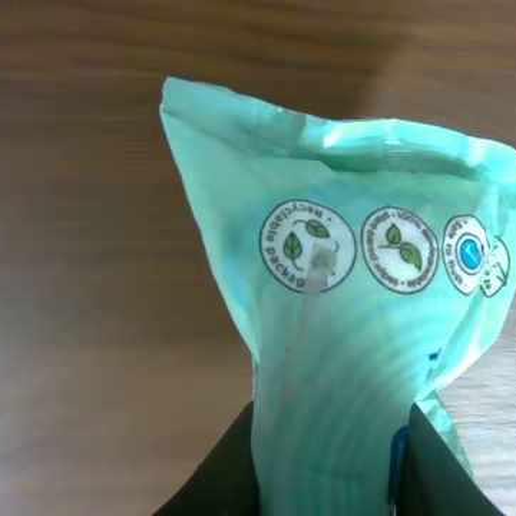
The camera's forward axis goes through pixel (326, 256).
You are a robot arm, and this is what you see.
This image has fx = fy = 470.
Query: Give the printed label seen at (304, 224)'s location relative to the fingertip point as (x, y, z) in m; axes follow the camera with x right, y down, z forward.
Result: (-0.004, -0.041, -0.010)
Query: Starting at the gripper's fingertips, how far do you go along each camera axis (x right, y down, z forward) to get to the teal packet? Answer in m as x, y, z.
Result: (0.008, -0.042, -0.007)
